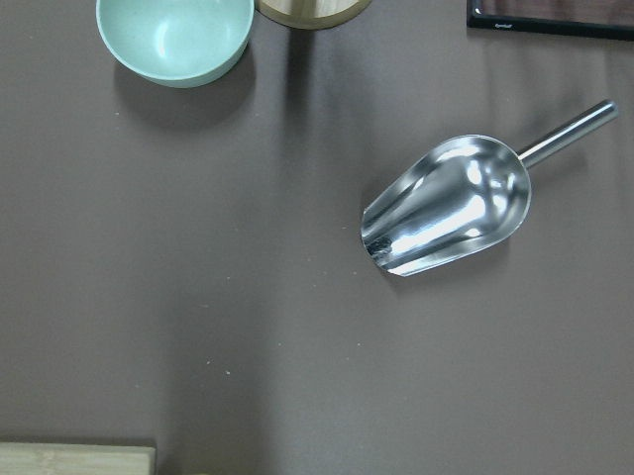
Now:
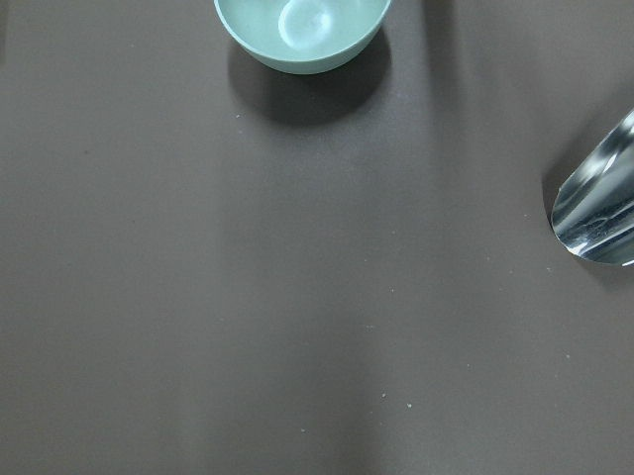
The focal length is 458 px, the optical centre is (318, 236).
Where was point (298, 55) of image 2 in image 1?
[171, 71]
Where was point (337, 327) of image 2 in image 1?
[177, 303]
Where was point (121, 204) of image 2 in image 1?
[3, 180]
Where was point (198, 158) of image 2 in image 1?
[77, 148]
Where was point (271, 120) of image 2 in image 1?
[146, 122]
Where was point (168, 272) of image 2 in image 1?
[39, 244]
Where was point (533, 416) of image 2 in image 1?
[324, 388]
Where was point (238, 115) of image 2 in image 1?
[117, 114]
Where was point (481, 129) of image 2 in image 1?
[320, 152]
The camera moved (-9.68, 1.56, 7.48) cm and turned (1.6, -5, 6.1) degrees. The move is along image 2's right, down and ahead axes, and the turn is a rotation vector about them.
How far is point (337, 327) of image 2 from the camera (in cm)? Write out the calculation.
In image 1: (177, 303)
Lens distortion: small
With the camera's turn undone = (177, 303) rotated by (-1.6, 5, -6.1) degrees = (227, 327)
Parallax in x = 227 - 337 = -110 px
Pixels from centre = 227 - 318 = -91 px
Depth = (focal length * move right - pixels from centre * move ahead) / parallax = (458 * (-9.68) - (-91) * 7.48) / (-110) = (-4433.44 - (-680.68)) / (-110) = -3752.76 / (-110) = 34.1 cm
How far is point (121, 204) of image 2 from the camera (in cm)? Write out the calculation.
In image 1: (3, 180)
Lens distortion: small
With the camera's turn undone = (3, 180) rotated by (-1.6, 5, -6.1) degrees = (56, 225)
Parallax in x = 56 - 121 = -65 px
Pixels from centre = 56 - 318 = -262 px
Depth = (focal length * move right - pixels from centre * move ahead) / parallax = (458 * (-9.68) - (-262) * 7.48) / (-65) = (-4433.44 - (-1959.76)) / (-65) = -2473.68 / (-65) = 38.1 cm
